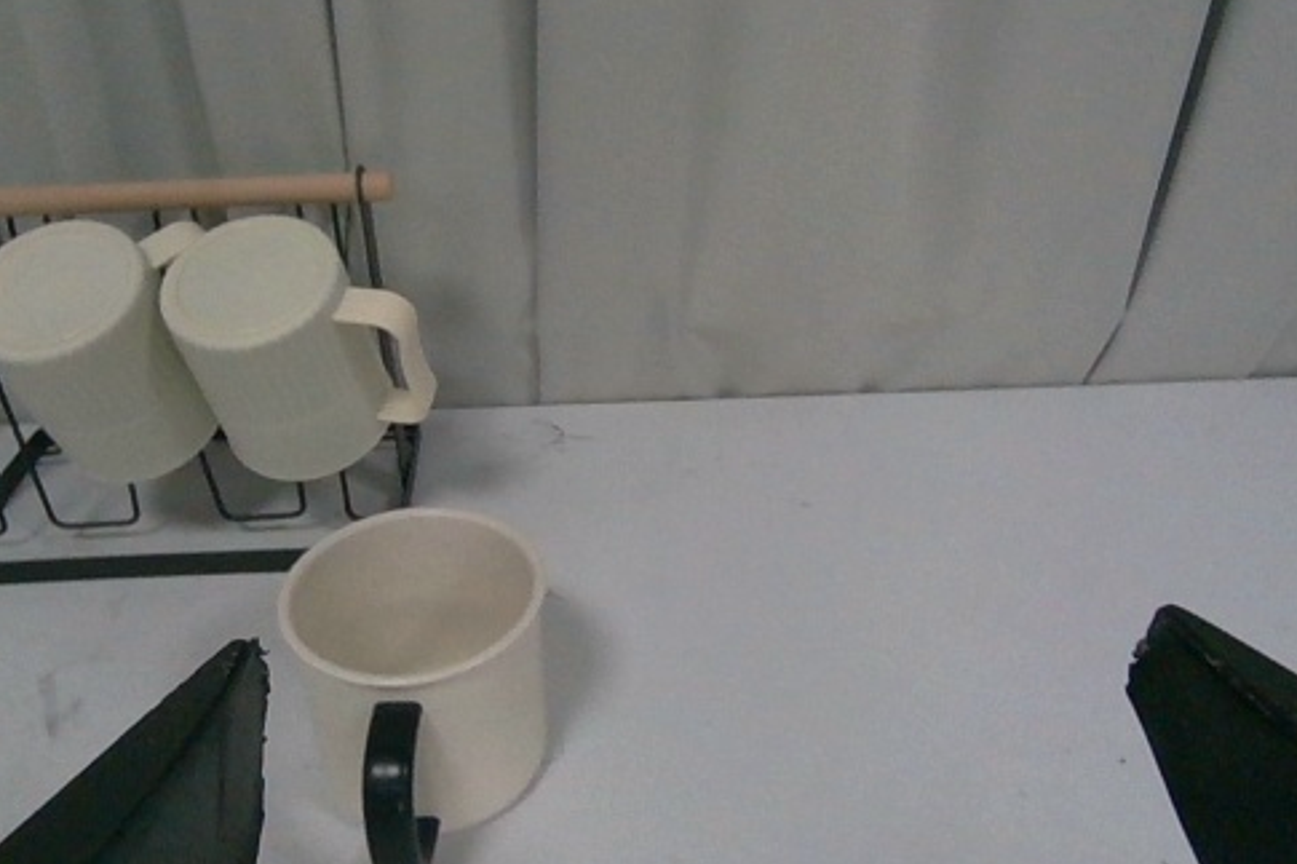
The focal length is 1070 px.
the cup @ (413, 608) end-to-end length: 117 mm
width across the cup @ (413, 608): 82 mm
